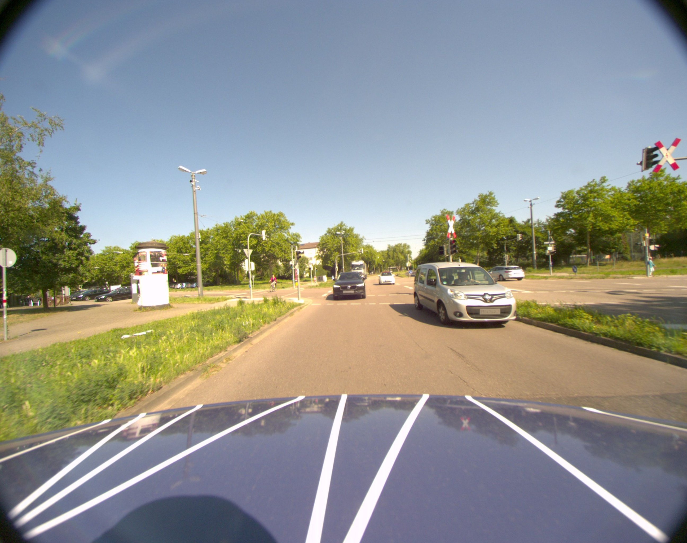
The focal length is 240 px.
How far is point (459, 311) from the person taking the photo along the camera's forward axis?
7143mm

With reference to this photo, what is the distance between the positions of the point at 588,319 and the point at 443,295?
3.11 m

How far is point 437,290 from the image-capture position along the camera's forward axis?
7330 millimetres

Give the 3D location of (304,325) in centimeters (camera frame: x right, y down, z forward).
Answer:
(-131, 167, 781)

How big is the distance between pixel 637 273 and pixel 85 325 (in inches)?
1567

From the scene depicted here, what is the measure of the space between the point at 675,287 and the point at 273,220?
50.2m

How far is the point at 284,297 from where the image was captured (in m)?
19.0

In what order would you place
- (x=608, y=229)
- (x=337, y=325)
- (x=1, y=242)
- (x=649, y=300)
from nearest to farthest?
(x=337, y=325), (x=649, y=300), (x=1, y=242), (x=608, y=229)

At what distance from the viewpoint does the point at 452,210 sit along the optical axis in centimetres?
5422

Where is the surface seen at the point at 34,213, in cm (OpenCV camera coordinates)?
(-1904, -374, 1479)

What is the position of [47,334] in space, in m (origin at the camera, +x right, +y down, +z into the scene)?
(-11.24, 2.27, 9.12)

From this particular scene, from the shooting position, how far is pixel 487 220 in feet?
143

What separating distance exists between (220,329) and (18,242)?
57.7ft

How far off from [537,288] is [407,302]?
882 cm

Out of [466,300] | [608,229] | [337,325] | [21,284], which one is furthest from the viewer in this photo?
[608,229]

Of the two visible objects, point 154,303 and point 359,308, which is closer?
point 359,308

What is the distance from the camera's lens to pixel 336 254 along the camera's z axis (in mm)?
57551

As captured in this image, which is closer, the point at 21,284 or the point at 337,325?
the point at 337,325

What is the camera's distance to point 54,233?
1567cm

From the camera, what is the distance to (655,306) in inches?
321

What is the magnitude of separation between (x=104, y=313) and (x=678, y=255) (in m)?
70.8

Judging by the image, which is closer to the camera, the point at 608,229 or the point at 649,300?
the point at 649,300

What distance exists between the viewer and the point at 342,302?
13.7 meters
